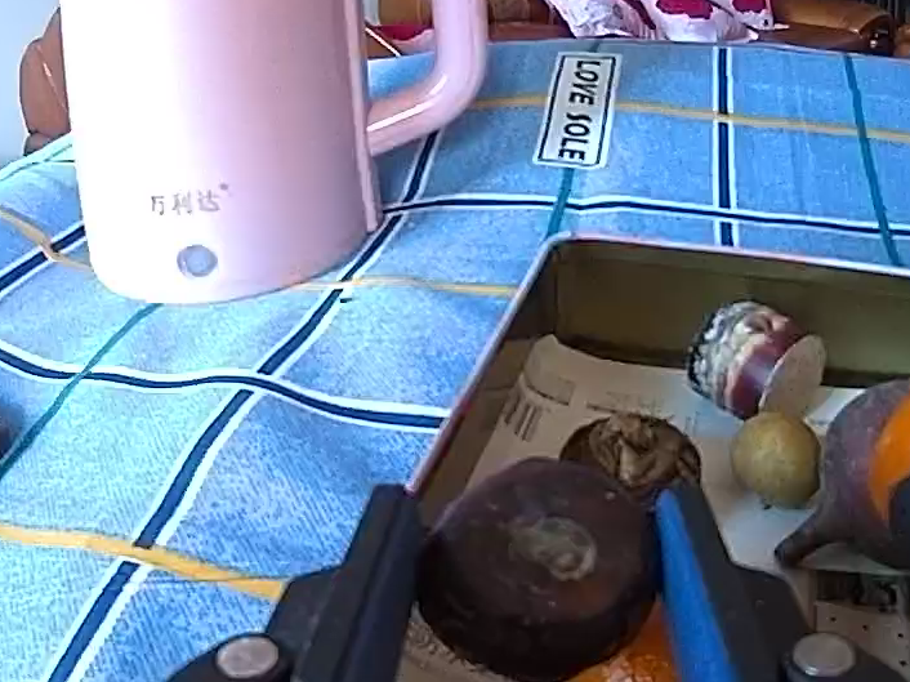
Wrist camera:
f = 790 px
what sideways direction should the blue checked cloth near (196, 459) move in to be centred in the image horizontally?
right
If the robot picked up the dark brown fruit near (540, 569), which horizontal direction would it need to carry it to reach the blue checked cloth near (196, 459)?
left
Is the dark brown fruit near (540, 569) narrower than a width of 2 cm? Write 1 for yes and 0 for no.
0
hey, quick one: if someone slid the blue checked cloth near (196, 459) over to the dark brown fruit near (540, 569), would it be getting closer to the camera or farther from it?
closer
